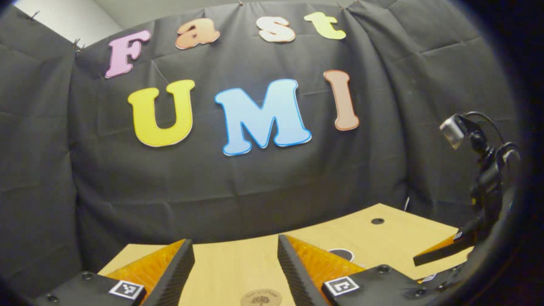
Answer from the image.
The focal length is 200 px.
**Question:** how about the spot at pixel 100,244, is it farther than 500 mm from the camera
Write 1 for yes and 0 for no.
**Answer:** 1

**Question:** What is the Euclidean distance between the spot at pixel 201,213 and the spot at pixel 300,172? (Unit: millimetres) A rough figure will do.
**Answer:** I'd say 552 mm.

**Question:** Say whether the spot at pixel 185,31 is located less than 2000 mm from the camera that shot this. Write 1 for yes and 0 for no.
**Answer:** 1

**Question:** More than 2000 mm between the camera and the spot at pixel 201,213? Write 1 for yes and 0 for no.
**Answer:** 0

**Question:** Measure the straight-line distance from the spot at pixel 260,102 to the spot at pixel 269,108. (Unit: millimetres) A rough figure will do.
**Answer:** Roughly 63 mm in a straight line.

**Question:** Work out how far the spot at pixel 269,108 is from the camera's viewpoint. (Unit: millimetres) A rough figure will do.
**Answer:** Maybe 947 mm.

